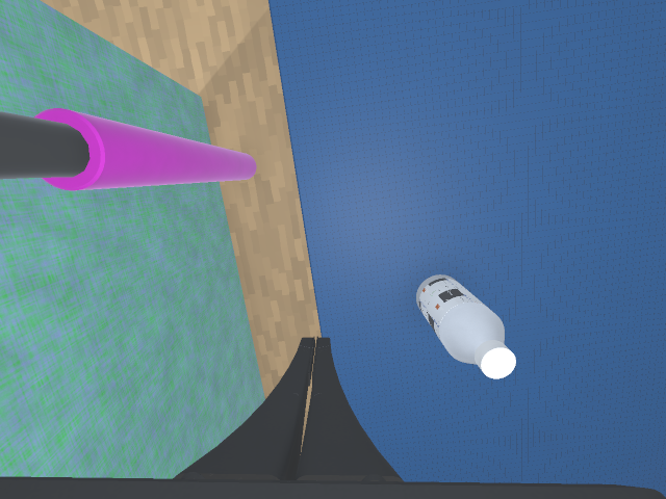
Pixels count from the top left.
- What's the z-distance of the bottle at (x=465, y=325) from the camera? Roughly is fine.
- 306 mm
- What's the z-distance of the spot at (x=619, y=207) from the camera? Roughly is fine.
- 402 mm
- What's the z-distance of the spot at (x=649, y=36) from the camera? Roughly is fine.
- 359 mm
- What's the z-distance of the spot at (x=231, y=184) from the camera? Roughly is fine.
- 1129 mm
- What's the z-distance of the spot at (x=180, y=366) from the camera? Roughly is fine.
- 720 mm
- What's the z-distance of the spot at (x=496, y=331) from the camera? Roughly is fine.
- 299 mm
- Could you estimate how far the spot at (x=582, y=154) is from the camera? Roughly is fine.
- 387 mm
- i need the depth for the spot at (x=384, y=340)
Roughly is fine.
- 442 mm
